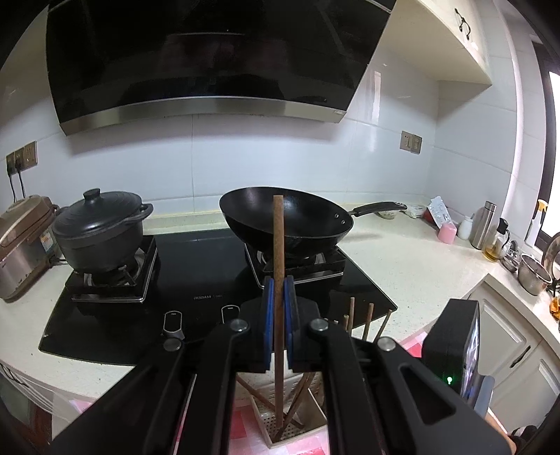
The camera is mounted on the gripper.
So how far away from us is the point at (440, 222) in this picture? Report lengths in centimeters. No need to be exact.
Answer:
~82 cm
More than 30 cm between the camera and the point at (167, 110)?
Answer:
yes
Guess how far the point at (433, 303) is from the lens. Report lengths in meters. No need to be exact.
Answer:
~0.42 m
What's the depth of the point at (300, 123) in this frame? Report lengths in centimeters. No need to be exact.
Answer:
~69 cm
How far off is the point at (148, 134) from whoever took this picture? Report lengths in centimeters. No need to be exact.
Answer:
~54 cm
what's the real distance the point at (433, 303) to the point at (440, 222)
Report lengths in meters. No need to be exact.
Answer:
~0.60 m
